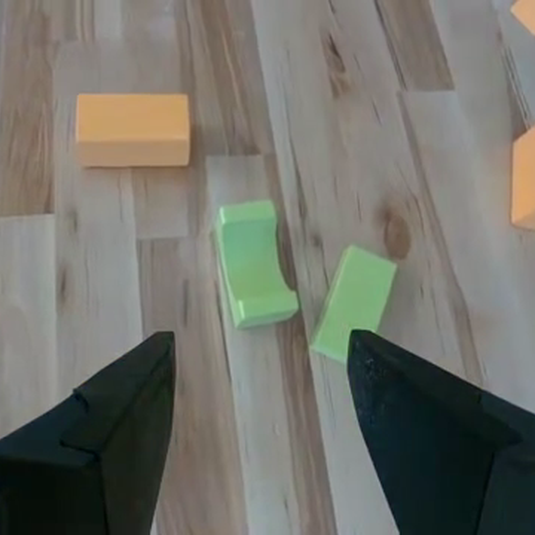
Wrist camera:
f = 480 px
Is pulling the small yellow-green cuboid block at (262,299) to the left in the photo a way to move it away from the orange block at (134,127)?
Options: yes | no
no
Between the orange block at (134,127) and the image centre, which has the smaller pixel x-coordinate, the object or the centre?
Options: the centre | the object
the object
